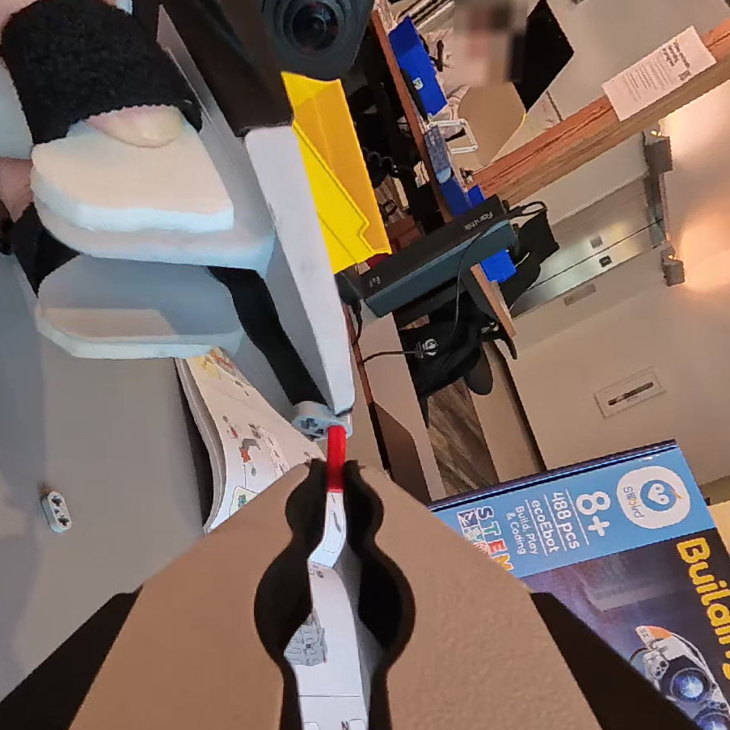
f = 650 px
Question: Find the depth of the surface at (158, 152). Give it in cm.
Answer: 15.8

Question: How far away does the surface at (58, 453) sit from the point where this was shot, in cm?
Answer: 25.7

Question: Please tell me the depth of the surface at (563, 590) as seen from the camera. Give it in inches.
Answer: 15.4

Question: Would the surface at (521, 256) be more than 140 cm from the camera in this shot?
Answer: Yep.

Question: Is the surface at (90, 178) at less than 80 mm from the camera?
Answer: Nope.

